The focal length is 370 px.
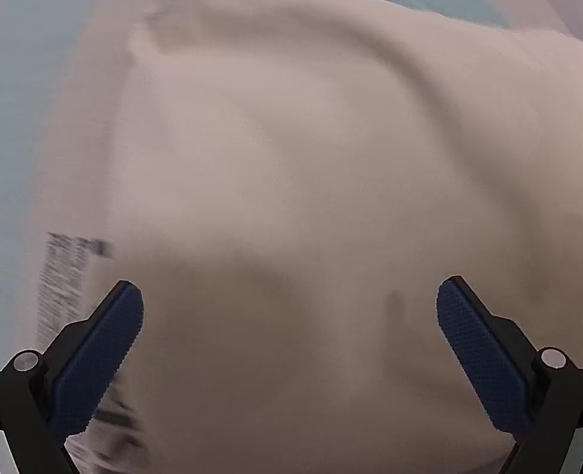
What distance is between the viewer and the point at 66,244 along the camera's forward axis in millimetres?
157

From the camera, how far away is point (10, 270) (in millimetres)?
148

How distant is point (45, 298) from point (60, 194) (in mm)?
57

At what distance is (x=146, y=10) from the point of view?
0.731 feet

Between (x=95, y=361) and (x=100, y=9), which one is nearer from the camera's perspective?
(x=95, y=361)

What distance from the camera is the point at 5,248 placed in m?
0.152

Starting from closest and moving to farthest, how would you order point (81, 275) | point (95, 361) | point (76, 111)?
point (95, 361) < point (81, 275) < point (76, 111)

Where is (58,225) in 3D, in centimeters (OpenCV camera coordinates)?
(-12.0, -0.2, 16.1)

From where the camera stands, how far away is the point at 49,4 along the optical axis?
0.221 m

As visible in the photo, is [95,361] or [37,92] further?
[37,92]

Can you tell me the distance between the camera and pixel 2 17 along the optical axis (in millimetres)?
214

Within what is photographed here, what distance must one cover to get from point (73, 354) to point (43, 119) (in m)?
0.182

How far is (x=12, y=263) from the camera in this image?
15.0 cm

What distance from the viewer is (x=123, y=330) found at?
0.096 m

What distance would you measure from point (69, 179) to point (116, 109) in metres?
0.052

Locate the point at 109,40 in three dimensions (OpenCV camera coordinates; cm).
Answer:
(-13.1, -13.5, 20.9)

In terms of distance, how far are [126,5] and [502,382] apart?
319mm

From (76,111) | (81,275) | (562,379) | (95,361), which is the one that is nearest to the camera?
(562,379)

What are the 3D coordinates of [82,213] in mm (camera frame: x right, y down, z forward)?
(-106, -9, 164)

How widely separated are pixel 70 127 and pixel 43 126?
2.1 centimetres

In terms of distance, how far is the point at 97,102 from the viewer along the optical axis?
7.47 inches

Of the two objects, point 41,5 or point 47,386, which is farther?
point 41,5

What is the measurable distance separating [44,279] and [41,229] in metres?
0.028
